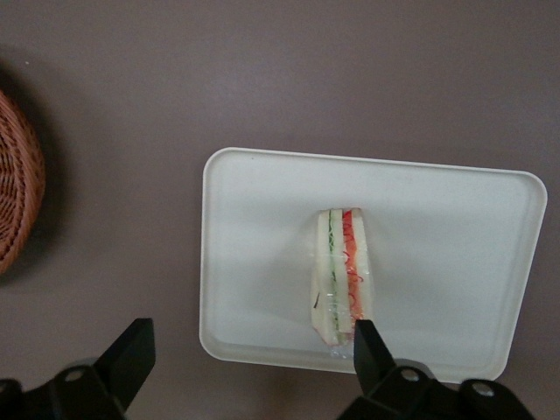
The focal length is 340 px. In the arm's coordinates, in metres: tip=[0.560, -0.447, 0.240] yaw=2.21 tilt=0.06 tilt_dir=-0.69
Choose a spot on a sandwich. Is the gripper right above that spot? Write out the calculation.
Sandwich: pixel (340, 276)
Going straight down, the gripper lands at: (283, 222)
Offset right in the image ≈ 0.061 m
Offset up in the image ≈ -0.043 m
Image right, in the arm's axes = (cos(yaw), sin(yaw)) = (cos(2.21), sin(2.21)) = (-0.597, 0.803)
Image up, in the arm's axes = (-sin(yaw), cos(yaw)) = (-0.803, -0.597)
Move = offset right × image right + offset up × image up = 0.061 × (-0.597, 0.803) + (-0.043) × (-0.803, -0.597) = (-0.002, 0.075) m
Target = tip + move = (0.560, -0.447) + (-0.002, 0.075) = (0.558, -0.372) m
Length of the move = √((-0.002)² + 0.075²) = 0.075 m
Lined up (within 0.02 m)? 0.075 ≥ 0.02, so no
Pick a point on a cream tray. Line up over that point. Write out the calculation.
Cream tray: pixel (254, 228)
Going straight down, the gripper lands at: (283, 222)
Offset right in the image ≈ -0.034 m
Offset up in the image ≈ -0.007 m
Image right, in the arm's axes = (cos(yaw), sin(yaw)) = (cos(2.21), sin(2.21)) = (-0.597, 0.803)
Image up, in the arm's axes = (-sin(yaw), cos(yaw)) = (-0.803, -0.597)
Move = offset right × image right + offset up × image up = -0.034 × (-0.597, 0.803) + (-0.007) × (-0.803, -0.597) = (0.026, -0.023) m
Target = tip + move = (0.560, -0.447) + (0.026, -0.023) = (0.586, -0.470) m
Length of the move = √(0.026² + (-0.023)²) = 0.035 m
Lined up already (within 0.02 m)? 0.035 ≥ 0.02, so no
